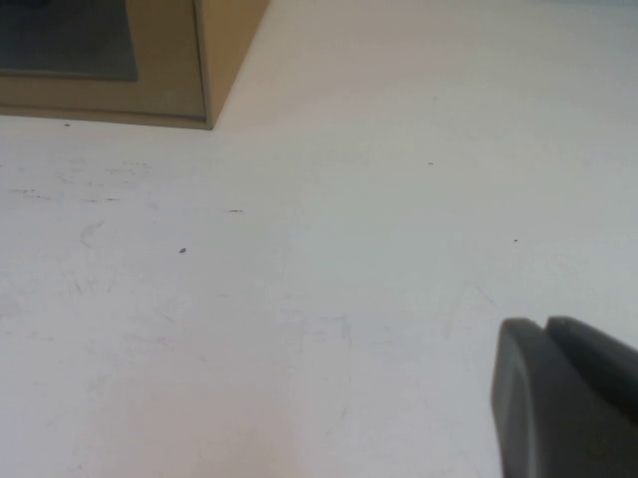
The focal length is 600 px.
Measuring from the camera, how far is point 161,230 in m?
0.356

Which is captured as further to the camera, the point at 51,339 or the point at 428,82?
the point at 428,82

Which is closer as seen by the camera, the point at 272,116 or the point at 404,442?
the point at 404,442

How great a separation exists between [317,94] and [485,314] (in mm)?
260

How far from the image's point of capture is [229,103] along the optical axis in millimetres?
479

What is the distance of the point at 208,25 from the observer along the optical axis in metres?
0.399

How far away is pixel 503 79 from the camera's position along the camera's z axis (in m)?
0.517

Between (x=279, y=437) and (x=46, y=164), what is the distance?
0.264 metres

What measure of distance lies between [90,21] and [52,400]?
259mm

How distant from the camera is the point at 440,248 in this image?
13.62 inches

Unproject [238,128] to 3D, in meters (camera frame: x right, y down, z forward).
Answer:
(-0.054, -0.087, 0.449)

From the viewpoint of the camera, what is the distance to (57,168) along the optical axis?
1.330 ft

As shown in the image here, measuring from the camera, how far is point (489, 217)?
0.369 meters

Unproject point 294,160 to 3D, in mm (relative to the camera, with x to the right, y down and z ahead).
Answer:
(-11, -59, 416)

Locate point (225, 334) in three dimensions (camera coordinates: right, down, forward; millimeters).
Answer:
(-42, 43, 295)

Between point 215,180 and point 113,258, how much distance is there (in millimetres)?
91

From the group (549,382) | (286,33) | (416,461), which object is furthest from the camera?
(286,33)

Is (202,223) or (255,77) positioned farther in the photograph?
(255,77)

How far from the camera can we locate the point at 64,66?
0.427 meters

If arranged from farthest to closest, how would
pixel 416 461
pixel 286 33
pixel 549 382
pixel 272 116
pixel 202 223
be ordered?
1. pixel 286 33
2. pixel 272 116
3. pixel 202 223
4. pixel 416 461
5. pixel 549 382

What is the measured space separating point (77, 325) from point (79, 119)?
21.4 cm

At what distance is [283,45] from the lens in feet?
1.874

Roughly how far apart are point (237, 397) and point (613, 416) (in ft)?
0.700
